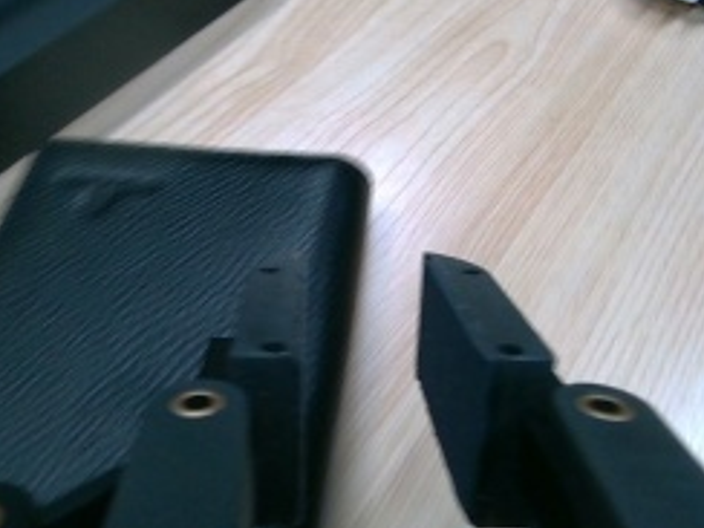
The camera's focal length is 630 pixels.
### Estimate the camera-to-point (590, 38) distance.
Roughly 23.3 cm.

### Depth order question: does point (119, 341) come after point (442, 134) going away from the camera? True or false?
False.

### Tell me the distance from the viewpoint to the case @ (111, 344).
Roughly 13.3 cm.

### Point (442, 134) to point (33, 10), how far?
Roughly 16.9 cm.

